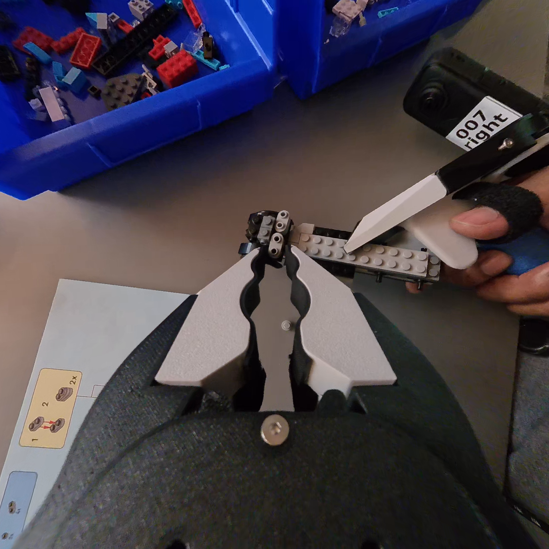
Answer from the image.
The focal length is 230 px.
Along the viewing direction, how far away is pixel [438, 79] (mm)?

I'd estimate 176 mm.

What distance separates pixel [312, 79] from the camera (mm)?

It's roughly 190 mm from the lens.

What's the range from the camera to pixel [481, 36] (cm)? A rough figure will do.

27 cm or so.

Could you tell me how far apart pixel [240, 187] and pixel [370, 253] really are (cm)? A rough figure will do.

About 13 cm, straight-line.

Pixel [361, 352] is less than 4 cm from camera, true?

No.

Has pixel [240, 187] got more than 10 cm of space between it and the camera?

Yes.

